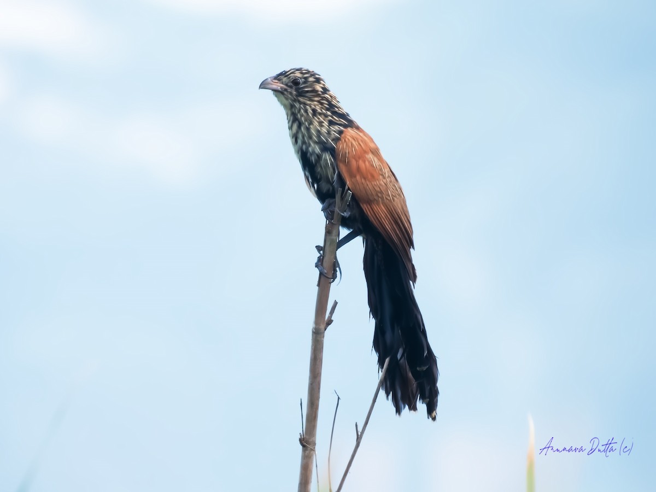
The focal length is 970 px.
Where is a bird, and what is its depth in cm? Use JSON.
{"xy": [369, 220], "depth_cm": 80.4}
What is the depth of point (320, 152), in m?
0.84
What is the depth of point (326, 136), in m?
0.85
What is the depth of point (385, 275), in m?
0.80
